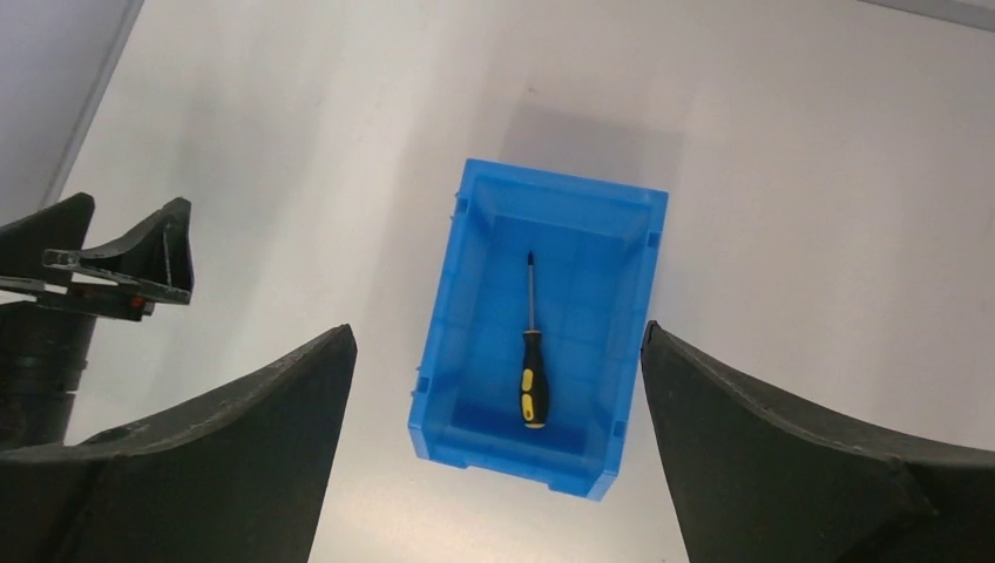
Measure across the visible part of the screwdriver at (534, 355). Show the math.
True size: about 13.3 cm
Edges: (534, 279), (534, 427)
Size in pixels = 427 - 279 = 148 px
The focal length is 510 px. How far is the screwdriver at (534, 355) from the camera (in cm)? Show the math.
Depth = focal length * true size / size in pixels = 510 * 13.3 / 148 = 45.8 cm
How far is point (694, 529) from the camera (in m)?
0.110
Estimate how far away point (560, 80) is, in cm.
50.7
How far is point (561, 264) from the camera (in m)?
0.477
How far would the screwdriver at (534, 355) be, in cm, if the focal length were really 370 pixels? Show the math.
Depth = focal length * true size / size in pixels = 370 * 13.3 / 148 = 33.2 cm
